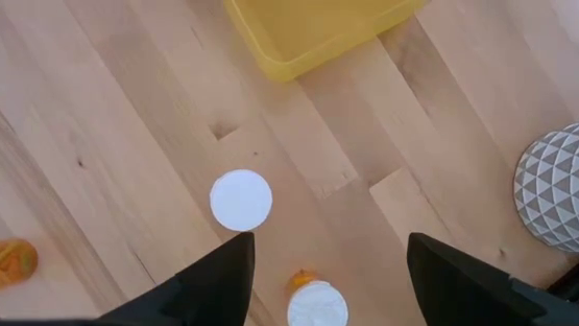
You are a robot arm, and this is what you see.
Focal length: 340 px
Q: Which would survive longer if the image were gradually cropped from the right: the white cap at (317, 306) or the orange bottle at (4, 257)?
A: the orange bottle
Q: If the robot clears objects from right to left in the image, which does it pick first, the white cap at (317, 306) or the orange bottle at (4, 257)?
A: the white cap
